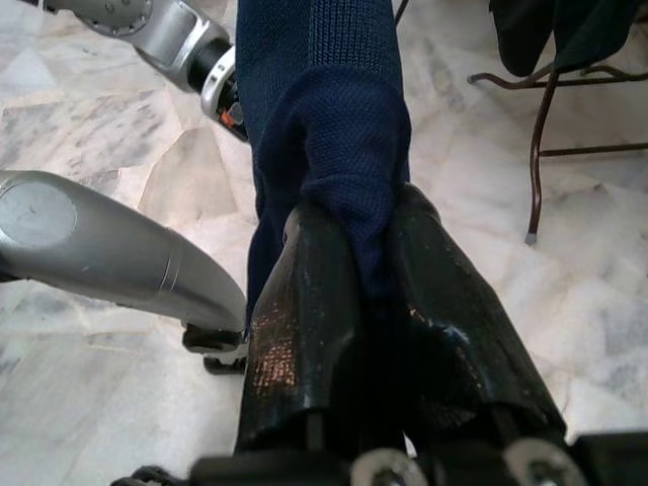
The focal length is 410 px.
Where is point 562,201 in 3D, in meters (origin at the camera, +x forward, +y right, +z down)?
(1.089, 0.640, -0.097)

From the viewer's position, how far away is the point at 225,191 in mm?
1050

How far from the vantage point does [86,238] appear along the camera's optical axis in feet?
1.101

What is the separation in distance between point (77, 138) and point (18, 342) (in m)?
0.591

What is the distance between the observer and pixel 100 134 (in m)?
1.179

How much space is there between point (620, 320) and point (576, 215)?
0.295 m

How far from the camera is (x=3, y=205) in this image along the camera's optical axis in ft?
0.996

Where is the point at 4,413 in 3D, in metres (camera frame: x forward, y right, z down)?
(0.835, -0.654, 0.359)

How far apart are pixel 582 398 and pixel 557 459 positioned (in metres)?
0.920

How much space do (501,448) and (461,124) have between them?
1363 mm

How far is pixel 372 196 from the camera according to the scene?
0.072 metres

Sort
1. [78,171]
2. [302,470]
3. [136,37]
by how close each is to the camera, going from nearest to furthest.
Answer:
[302,470]
[136,37]
[78,171]

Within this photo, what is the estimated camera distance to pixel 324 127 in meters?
0.080

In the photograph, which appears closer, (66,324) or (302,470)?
(302,470)

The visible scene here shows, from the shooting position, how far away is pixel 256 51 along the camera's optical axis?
0.386 ft

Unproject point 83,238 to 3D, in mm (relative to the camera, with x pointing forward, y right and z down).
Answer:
(334, -198, 0)

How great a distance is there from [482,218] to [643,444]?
3.566ft

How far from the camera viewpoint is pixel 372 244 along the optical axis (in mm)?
70

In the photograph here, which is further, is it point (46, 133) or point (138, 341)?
point (46, 133)

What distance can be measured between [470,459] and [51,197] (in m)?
0.359

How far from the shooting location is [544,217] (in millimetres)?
1065

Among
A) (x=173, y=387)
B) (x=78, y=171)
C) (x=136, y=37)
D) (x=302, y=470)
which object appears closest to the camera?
(x=302, y=470)
